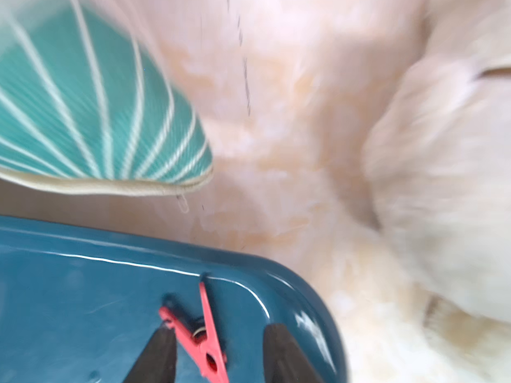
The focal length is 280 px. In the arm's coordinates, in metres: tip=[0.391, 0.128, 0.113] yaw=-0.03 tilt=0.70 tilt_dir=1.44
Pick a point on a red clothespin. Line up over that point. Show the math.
Red clothespin: pixel (202, 344)
Going straight down, the gripper lands at: (207, 309)
Offset right in the image ≈ -0.003 m
Offset up in the image ≈ -0.019 m
Image right, in the arm's axes = (cos(yaw), sin(yaw)) = (cos(-0.03), sin(-0.03)) = (1.000, -0.030)
Image up, in the arm's axes = (-sin(yaw), cos(yaw)) = (0.030, 1.000)
Move = offset right * image right + offset up * image up = -0.003 * (1.000, -0.030) + (-0.019) * (0.030, 1.000) = (-0.004, -0.019) m
Target = tip + move = (0.391, 0.128) + (-0.004, -0.019) = (0.387, 0.109) m
Distance to move = sqrt((-0.004)^2 + (-0.019)^2) = 0.019 m
Lined up to begin with (within 0.02 m)? 0.019 < 0.02, so yes
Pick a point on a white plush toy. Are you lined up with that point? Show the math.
White plush toy: pixel (487, 149)
Going straight down, the gripper lands at: (207, 309)
Offset right in the image ≈ 0.111 m
Offset up in the image ≈ 0.070 m
Image right, in the arm's axes = (cos(yaw), sin(yaw)) = (cos(-0.03), sin(-0.03)) = (1.000, -0.030)
Image up, in the arm's axes = (-sin(yaw), cos(yaw)) = (0.030, 1.000)
Move = offset right * image right + offset up * image up = 0.111 * (1.000, -0.030) + 0.070 * (0.030, 1.000) = (0.113, 0.067) m
Target = tip + move = (0.391, 0.128) + (0.113, 0.067) = (0.504, 0.195) m
Distance to move = sqrt(0.113^2 + 0.067^2) = 0.131 m
Lined up (within 0.02 m)? 0.131 >= 0.02, so no
